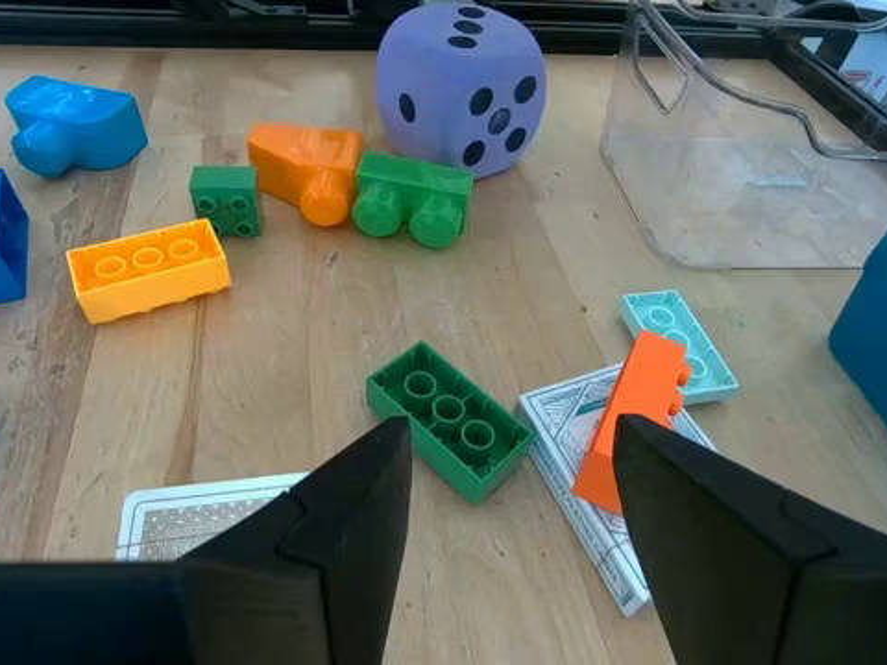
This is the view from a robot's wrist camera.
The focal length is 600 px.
**Question:** Quick check: fingertips to the orange brick at (643, 379), along the approach axis, how far? Roughly is fine.
**Answer:** 10 cm

**Question:** What's the approach distance from the fingertips to the green brick at (449, 423)? Roughly is fine.
**Answer:** 11 cm

**Question:** Is the orange brick at (643, 379) within 3.2 cm of the gripper's line of approach?
**Answer:** No

